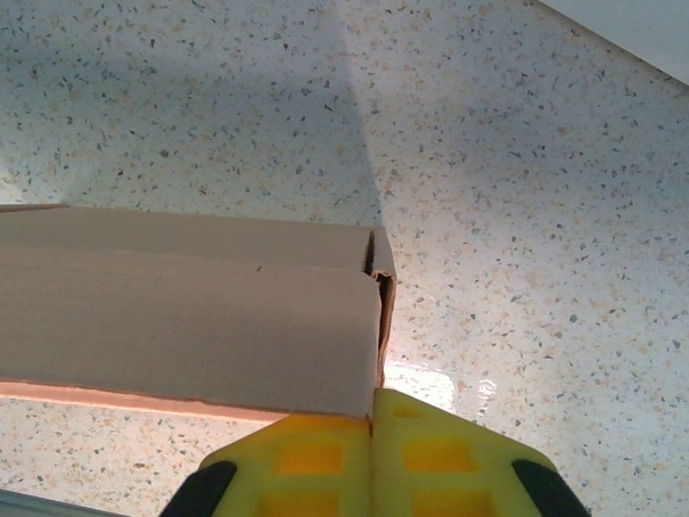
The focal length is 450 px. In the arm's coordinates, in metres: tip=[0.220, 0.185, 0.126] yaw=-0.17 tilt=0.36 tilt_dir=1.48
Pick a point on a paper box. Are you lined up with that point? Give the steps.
Paper box: pixel (182, 336)
Going straight down, the gripper lands at: (379, 296)
Error right in the image ≈ -0.036 m
Error up in the image ≈ 0.019 m (measured parallel to the ground, though from here the point appears below the landing spot)
Image right, in the arm's axes = (cos(yaw), sin(yaw)) = (cos(-0.17), sin(-0.17)) = (0.986, -0.169)
Image up, in the arm's axes = (-sin(yaw), cos(yaw)) = (0.169, 0.986)
Move = error right × image right + error up × image up = -0.036 × (0.986, -0.169) + 0.019 × (0.169, 0.986) = (-0.032, 0.025) m
Goal = tip + move = (0.220, 0.185) + (-0.032, 0.025) = (0.188, 0.210) m
Length of the move = √((-0.032)² + 0.025²) = 0.041 m
Lined up (within 0.02 m)? 0.041 ≥ 0.02, so no
